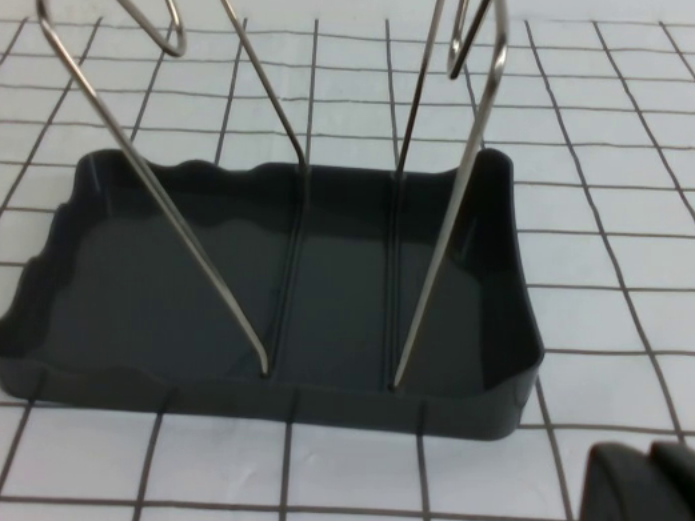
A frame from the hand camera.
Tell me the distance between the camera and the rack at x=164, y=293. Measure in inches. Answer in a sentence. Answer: The z-distance from the camera to the rack at x=164, y=293 is 13.9 in.
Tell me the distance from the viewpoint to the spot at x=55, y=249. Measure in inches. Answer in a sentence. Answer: The distance from the camera to the spot at x=55, y=249 comes out to 13.7 in.
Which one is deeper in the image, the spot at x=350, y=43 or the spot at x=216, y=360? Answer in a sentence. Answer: Of the spot at x=216, y=360 and the spot at x=350, y=43, the one farther from the camera is the spot at x=350, y=43.
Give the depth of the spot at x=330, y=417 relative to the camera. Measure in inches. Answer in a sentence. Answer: In this image, the depth of the spot at x=330, y=417 is roughly 11.9 in.
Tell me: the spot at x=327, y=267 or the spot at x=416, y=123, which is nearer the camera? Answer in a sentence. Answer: The spot at x=327, y=267 and the spot at x=416, y=123 differ in depth, and the closer of them is the spot at x=327, y=267.
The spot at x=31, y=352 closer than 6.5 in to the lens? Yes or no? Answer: No.
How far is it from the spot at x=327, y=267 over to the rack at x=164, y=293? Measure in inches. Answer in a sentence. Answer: Going straight from the spot at x=327, y=267 to the rack at x=164, y=293 covers 3.0 in.
